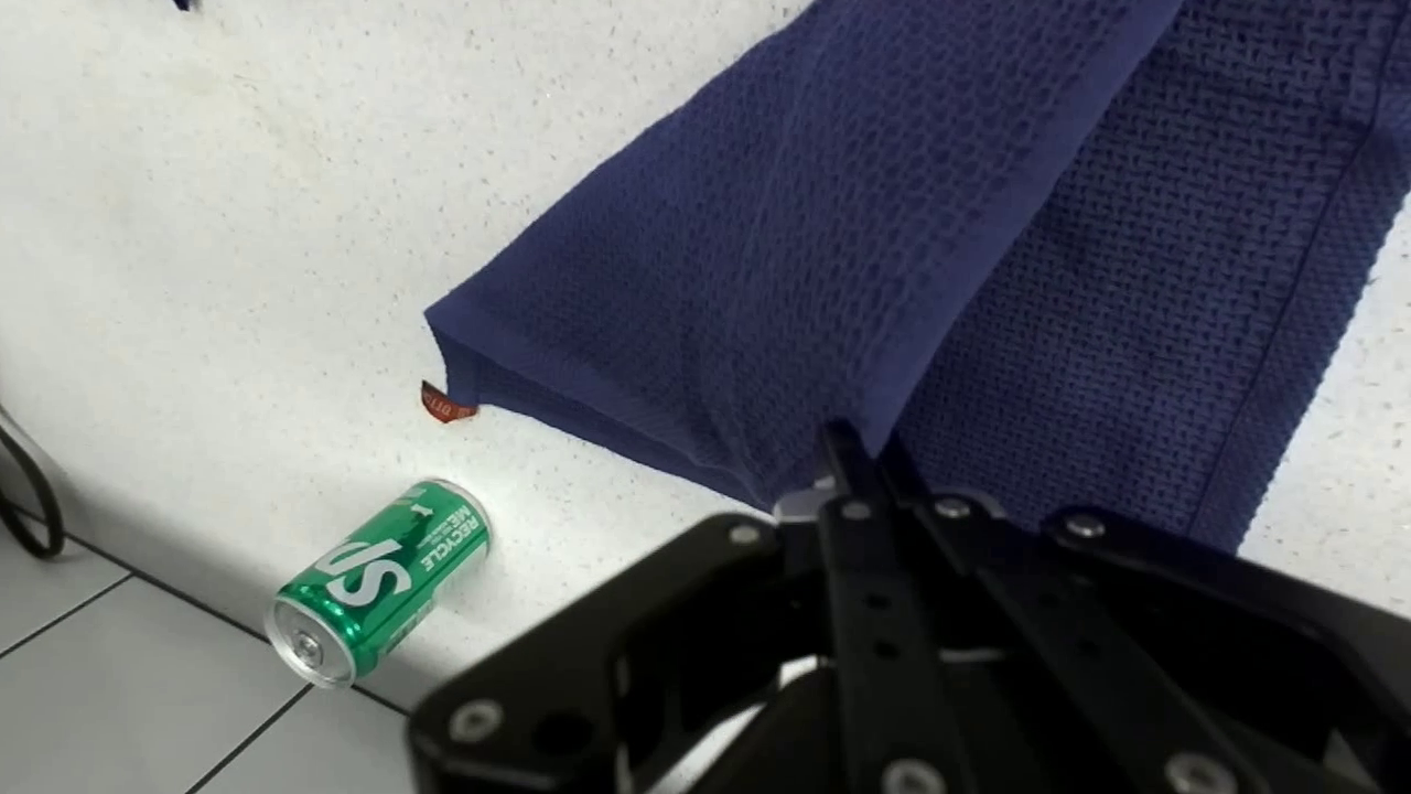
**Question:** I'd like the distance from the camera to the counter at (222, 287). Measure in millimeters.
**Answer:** Around 456 millimeters.

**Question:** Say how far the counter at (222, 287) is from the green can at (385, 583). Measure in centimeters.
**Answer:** It's about 20.6 centimeters.

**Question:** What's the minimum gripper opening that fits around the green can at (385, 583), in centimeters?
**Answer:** Around 5.5 centimeters across.

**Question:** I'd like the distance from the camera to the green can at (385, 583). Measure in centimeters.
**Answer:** Approximately 38.4 centimeters.

